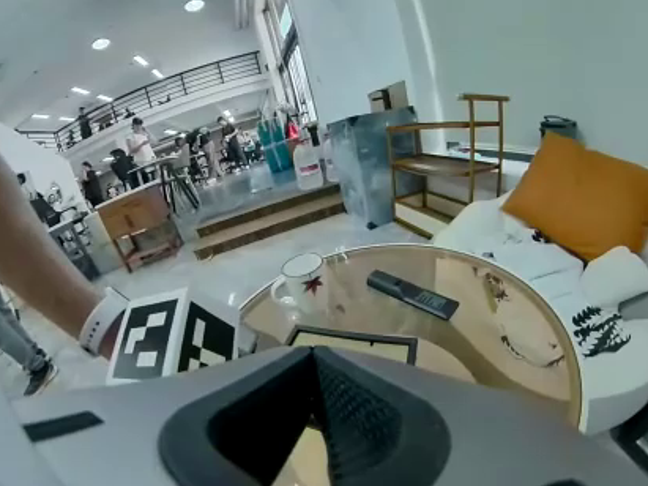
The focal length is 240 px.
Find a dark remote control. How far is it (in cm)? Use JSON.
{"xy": [380, 280], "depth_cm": 45.3}
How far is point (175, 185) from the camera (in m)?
2.902
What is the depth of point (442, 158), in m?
1.379
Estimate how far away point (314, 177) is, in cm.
255.1
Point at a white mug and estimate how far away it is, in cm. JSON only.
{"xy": [300, 289], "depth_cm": 39.8}
